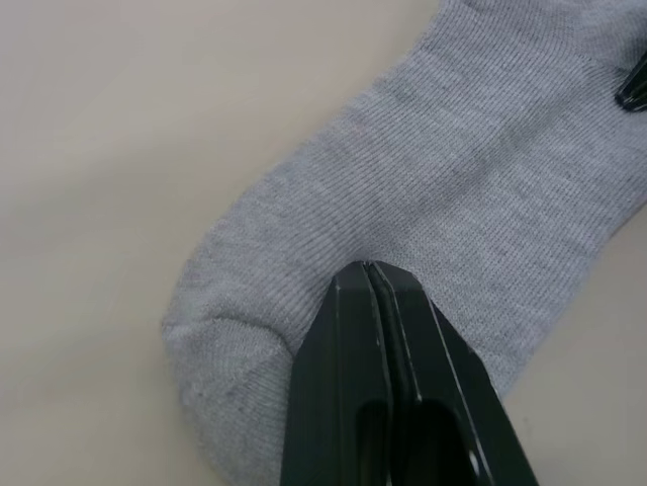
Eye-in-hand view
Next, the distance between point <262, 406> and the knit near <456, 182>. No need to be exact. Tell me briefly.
The actual distance between point <262, 406> and the knit near <456, 182> is close to 67mm.
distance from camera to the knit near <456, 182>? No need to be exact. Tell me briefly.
The distance from the camera to the knit near <456, 182> is 97mm.
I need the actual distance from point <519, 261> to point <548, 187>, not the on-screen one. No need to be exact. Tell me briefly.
The vector from point <519, 261> to point <548, 187> has a length of 22mm.
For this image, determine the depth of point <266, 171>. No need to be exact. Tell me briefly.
The range from the camera to point <266, 171> is 106mm.
